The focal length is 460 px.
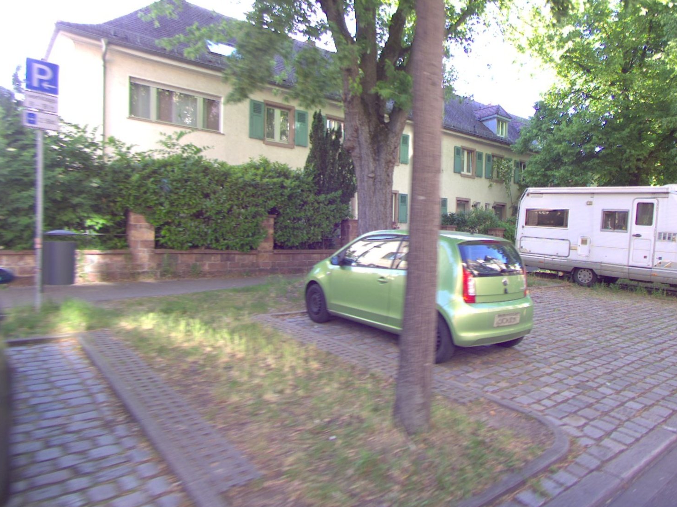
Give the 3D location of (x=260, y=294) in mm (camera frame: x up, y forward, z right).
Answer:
(-730, 8551, -1421)

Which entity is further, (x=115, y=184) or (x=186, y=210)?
(x=186, y=210)

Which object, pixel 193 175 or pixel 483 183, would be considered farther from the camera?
pixel 483 183

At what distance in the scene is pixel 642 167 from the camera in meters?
20.4

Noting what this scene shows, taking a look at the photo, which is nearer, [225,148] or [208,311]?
[208,311]

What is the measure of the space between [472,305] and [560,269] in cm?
1048

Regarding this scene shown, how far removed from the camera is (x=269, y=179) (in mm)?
13021

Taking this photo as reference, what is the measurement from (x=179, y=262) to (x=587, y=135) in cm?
1718

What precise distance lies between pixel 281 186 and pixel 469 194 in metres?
13.9

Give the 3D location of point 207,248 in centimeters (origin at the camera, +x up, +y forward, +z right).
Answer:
(13, 1201, -333)

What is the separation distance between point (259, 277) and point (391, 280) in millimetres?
6814

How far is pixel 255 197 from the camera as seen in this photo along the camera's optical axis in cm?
1267

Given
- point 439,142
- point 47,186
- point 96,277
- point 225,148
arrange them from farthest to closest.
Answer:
point 225,148 > point 96,277 > point 47,186 > point 439,142

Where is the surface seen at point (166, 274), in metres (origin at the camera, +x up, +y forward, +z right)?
(-0.48, 11.36, -4.10)

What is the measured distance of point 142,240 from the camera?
1111cm

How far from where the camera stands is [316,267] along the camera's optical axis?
708cm

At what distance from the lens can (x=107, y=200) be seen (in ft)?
35.1

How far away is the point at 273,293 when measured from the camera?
8703mm

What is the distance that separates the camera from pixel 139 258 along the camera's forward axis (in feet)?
36.4

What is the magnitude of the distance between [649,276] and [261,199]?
1070 cm

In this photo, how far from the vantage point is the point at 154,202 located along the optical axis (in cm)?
1107

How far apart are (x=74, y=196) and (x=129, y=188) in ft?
3.82

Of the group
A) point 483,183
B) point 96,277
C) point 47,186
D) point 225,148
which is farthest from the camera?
point 483,183
